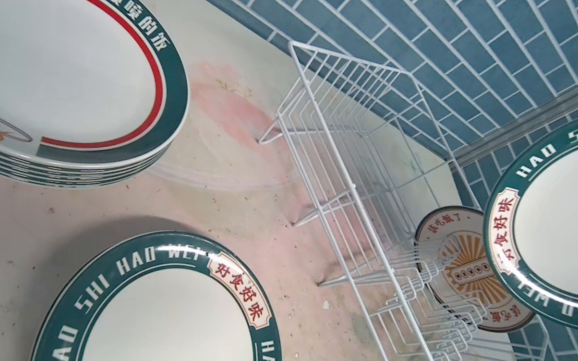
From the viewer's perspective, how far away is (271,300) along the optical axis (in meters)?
0.334

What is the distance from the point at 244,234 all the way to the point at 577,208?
1.047 feet

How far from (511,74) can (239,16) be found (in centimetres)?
57.5

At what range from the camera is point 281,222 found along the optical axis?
15.43 inches

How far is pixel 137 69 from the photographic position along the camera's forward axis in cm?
30.2

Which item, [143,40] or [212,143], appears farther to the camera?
[212,143]

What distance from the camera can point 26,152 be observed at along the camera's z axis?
197 mm

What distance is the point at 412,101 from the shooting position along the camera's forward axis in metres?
0.747

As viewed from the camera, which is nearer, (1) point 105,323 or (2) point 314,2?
(1) point 105,323

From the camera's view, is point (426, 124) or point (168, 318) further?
point (426, 124)

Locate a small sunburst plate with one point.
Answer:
(469, 276)

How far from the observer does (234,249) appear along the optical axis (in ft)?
1.089

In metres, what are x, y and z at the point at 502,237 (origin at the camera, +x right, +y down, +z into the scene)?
(0.213, 0.054, 0.328)

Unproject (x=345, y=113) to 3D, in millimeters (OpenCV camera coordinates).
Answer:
(105, -116, 622)

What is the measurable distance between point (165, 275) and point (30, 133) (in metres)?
0.135

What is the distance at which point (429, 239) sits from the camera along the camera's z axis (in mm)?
523

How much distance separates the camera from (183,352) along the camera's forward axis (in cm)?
25.5

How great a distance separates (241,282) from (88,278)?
0.411 ft
